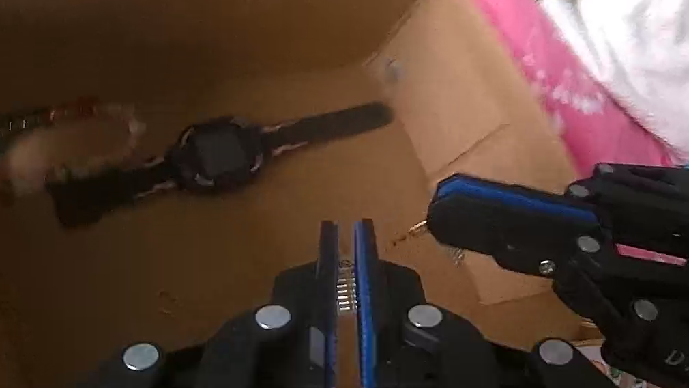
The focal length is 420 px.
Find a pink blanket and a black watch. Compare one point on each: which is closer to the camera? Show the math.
Pink blanket: pixel (598, 132), depth ≈ 40.3 cm
Black watch: pixel (220, 154), depth ≈ 23.1 cm
Depths: 23.1 < 40.3
Answer: black watch
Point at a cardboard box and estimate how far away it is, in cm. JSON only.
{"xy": [11, 305], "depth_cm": 15.0}
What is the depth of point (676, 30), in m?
0.439
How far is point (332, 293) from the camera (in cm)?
8.9
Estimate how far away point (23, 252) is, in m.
0.166
